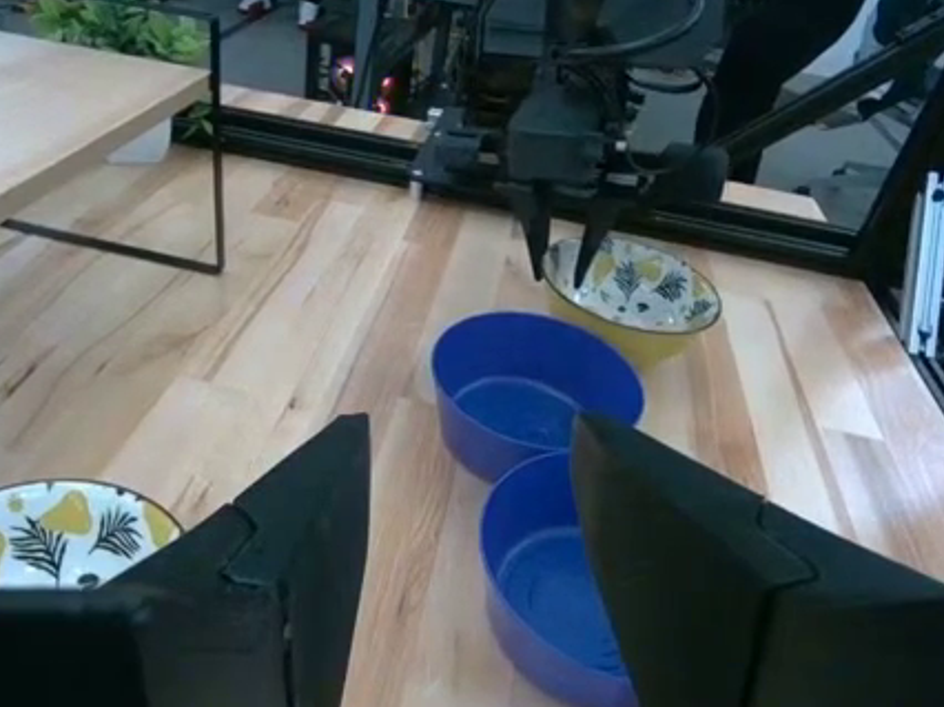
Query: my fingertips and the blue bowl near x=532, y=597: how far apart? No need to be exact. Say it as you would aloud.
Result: Two hundred fifty-nine millimetres
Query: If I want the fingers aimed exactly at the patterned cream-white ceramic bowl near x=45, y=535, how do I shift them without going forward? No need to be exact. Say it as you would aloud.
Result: Left by one hundred sixty-one millimetres, down by one hundred twenty-five millimetres
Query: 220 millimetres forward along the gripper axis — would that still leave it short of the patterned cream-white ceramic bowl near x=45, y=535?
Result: Nope
